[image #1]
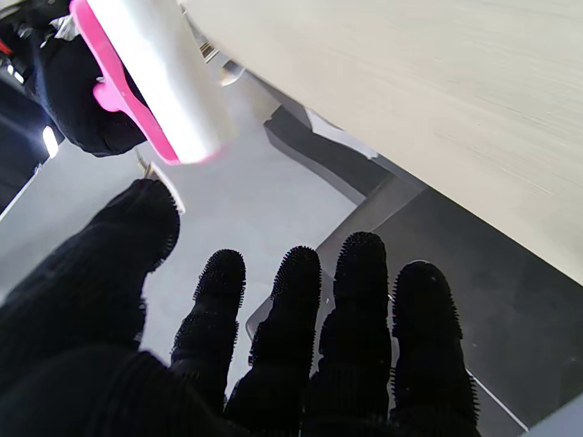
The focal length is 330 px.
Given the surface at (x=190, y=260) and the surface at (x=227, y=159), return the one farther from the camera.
surface at (x=227, y=159)

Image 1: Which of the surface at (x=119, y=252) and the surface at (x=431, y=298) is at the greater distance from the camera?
surface at (x=431, y=298)

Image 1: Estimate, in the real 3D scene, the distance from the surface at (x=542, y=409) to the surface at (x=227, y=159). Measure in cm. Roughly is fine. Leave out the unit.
71

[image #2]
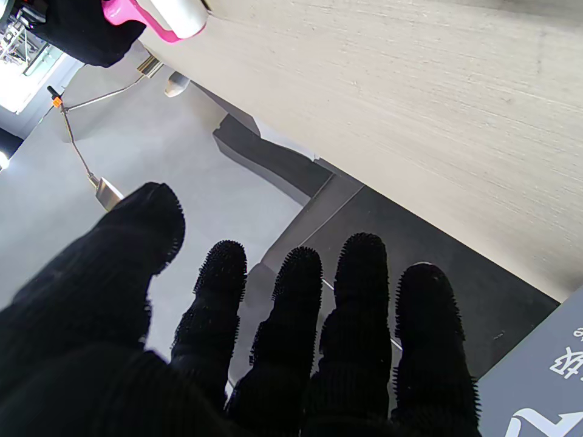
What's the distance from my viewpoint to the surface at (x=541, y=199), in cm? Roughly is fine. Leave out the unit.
25

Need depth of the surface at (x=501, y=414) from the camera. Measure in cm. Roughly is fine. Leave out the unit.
24

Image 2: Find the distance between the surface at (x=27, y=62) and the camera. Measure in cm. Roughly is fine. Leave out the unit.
453

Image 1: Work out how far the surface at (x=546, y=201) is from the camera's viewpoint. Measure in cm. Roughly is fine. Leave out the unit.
32

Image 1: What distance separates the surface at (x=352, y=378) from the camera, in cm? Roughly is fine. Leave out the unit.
10

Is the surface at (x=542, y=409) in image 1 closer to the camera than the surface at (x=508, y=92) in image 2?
no

